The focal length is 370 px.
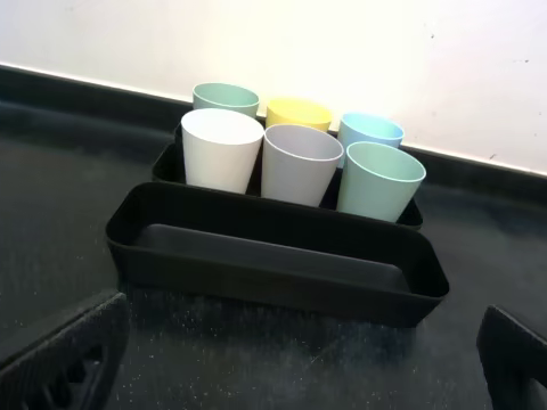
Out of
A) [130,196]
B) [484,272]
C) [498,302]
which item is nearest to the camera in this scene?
[130,196]

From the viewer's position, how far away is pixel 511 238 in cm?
43.3

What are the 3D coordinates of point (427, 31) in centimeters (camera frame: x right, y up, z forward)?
(17.6, 19.8, 41.3)

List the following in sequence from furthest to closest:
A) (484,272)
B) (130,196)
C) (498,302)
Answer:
(484,272) → (498,302) → (130,196)

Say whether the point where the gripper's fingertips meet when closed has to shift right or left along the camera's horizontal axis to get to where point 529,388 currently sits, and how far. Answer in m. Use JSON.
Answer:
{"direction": "right", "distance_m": 0.046}

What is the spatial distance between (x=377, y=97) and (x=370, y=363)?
1.071 ft

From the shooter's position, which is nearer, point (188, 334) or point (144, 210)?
point (188, 334)

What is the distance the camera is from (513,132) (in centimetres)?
46.8

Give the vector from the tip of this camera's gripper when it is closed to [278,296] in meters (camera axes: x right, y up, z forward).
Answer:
(0.001, -0.033, 0.180)

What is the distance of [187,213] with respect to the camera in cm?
33.7

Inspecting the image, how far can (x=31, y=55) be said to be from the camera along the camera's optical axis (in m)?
0.48

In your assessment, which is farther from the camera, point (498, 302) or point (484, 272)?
point (484, 272)

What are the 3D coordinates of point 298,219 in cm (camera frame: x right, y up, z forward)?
(2.3, -1.3, 33.7)

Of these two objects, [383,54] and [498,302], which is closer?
[498,302]

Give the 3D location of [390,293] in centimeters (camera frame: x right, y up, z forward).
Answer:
(8.4, -6.4, 26.3)

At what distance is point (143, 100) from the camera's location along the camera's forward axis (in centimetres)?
48.2

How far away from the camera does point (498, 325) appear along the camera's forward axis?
80 millimetres

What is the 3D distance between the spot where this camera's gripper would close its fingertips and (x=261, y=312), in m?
0.19

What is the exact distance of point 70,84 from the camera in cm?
48.0

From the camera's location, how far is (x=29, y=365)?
66 millimetres

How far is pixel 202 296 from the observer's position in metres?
0.29

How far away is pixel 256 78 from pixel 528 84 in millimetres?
332

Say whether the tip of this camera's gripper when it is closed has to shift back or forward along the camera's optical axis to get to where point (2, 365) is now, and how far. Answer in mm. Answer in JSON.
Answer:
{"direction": "back", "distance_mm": 36}

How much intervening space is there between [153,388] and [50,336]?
0.17 metres

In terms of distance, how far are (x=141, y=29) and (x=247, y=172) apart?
0.817 feet

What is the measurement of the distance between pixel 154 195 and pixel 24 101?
314 mm

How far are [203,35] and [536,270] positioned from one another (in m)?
0.47
